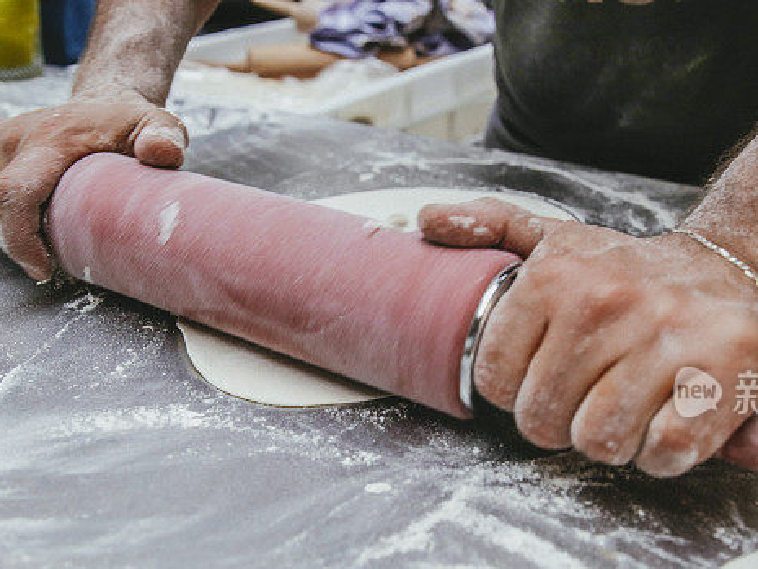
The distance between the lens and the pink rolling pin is 40.9 cm.
